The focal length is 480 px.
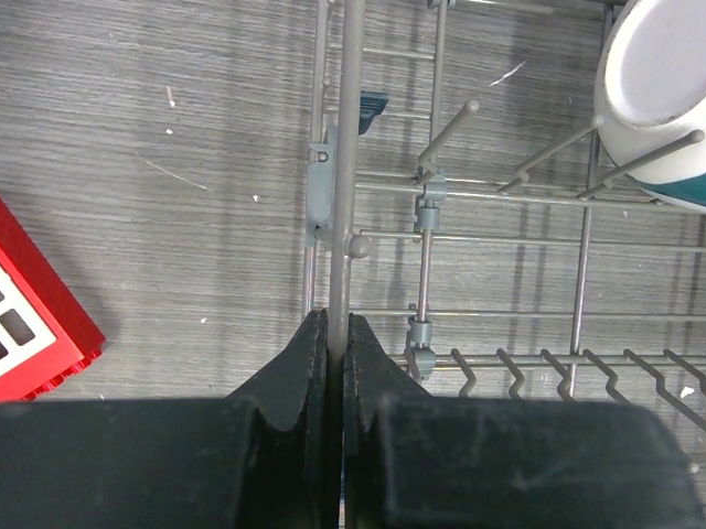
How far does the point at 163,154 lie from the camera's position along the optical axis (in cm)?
24.6

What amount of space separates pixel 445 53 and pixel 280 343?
18.6 cm

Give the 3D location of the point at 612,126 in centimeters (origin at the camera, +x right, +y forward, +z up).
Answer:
(10.9, 20.2, 5.8)

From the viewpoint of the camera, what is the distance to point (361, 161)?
10.41 inches

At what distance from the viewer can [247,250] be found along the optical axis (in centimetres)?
26.0

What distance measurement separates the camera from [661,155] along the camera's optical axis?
183 mm

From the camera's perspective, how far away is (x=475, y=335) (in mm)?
289

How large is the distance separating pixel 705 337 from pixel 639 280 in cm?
6.6

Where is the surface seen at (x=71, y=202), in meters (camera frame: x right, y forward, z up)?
(-0.146, 0.241, 0.032)

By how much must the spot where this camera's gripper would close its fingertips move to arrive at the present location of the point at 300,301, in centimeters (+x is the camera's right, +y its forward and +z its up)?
(-2.3, 11.9, -0.2)

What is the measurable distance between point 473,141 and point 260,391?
228 millimetres

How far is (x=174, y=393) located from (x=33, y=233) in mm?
112

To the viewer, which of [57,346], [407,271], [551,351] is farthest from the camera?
[551,351]

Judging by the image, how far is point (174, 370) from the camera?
0.261 m

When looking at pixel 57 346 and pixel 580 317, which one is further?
pixel 580 317

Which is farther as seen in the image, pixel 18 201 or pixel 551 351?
pixel 551 351

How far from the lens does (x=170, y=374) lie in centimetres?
26.0

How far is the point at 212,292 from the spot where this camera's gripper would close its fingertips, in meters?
0.131

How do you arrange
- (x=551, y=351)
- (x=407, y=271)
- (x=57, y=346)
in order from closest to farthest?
(x=57, y=346), (x=407, y=271), (x=551, y=351)

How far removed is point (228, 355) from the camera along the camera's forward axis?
0.869 feet

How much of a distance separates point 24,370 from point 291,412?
0.676ft

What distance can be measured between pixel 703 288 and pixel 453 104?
0.674ft

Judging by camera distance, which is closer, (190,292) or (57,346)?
(57,346)

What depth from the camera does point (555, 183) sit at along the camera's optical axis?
0.286m

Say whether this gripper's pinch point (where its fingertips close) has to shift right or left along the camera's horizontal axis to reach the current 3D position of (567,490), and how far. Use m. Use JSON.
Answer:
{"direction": "right", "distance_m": 0.020}

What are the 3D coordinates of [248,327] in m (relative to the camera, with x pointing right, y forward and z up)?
(-0.058, 0.265, -0.035)

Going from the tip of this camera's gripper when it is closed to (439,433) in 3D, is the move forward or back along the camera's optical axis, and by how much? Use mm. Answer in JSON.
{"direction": "back", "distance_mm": 117}
